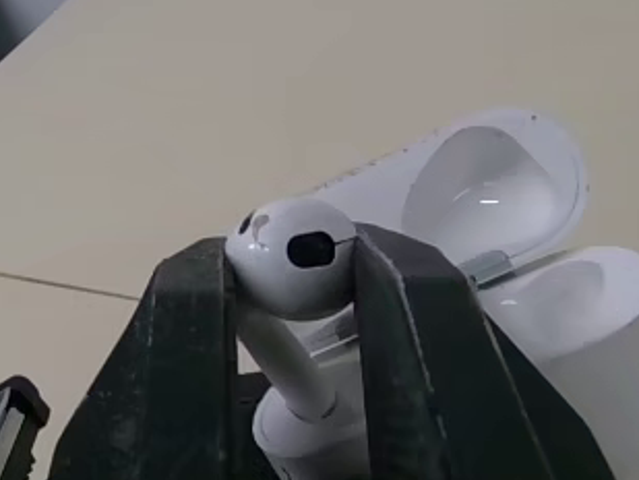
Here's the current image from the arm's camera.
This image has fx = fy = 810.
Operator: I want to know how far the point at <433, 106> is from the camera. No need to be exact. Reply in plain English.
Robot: The depth is 43 centimeters.
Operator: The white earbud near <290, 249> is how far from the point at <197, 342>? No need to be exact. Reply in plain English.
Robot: approx 2 centimeters
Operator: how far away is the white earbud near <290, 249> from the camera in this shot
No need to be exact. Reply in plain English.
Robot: 9 centimeters.
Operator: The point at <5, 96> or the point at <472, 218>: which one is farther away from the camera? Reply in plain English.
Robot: That would be the point at <5, 96>.
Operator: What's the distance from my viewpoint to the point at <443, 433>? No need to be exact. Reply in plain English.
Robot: I'd estimate 7 centimeters.
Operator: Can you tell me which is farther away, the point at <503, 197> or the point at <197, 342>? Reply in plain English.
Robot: The point at <503, 197>, I'd say.
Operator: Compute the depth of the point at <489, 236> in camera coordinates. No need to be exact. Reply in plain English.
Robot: I'd estimate 11 centimeters.
